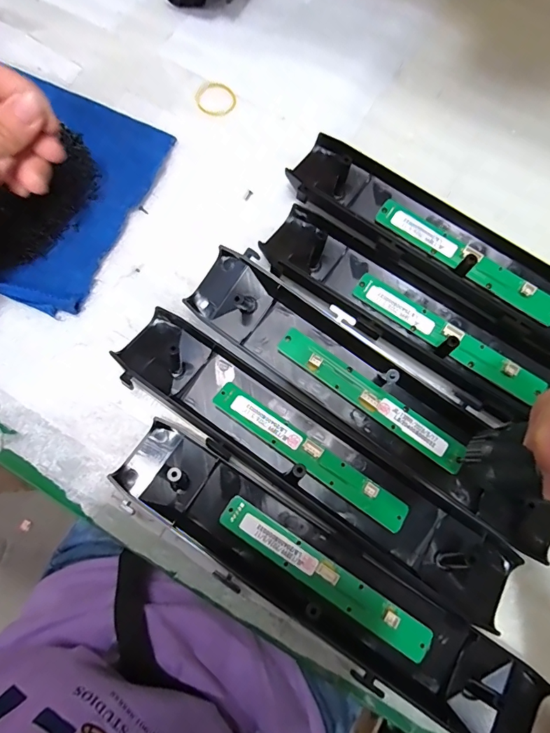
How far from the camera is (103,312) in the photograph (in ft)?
0.995

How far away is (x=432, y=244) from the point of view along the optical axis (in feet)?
0.973

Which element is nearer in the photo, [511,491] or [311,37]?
[511,491]

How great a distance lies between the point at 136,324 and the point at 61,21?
11.04 inches

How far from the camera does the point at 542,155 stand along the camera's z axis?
323mm

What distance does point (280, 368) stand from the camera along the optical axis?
0.286 metres

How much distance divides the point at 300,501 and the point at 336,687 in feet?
0.962

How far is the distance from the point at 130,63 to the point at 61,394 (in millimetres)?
271

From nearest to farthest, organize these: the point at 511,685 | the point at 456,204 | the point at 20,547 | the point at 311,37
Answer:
the point at 511,685 < the point at 456,204 < the point at 311,37 < the point at 20,547

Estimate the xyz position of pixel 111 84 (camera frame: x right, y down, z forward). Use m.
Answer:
(-0.132, -0.228, 0.344)

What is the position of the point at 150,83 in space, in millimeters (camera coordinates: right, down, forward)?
(-99, -226, 339)

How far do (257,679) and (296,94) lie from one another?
0.468 m

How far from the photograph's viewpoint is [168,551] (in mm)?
270

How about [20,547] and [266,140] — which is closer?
[266,140]

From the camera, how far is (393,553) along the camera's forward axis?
26.1 centimetres

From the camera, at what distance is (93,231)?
310mm

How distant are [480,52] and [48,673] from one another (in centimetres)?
53.2

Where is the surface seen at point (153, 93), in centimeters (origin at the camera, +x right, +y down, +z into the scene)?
(-9.7, -21.8, 33.8)

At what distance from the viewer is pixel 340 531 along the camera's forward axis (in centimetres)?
26.7

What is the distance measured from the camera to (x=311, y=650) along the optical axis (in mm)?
257

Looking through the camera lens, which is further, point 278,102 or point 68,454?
point 278,102

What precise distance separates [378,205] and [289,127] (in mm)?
91

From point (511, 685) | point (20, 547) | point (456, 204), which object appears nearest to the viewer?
point (511, 685)
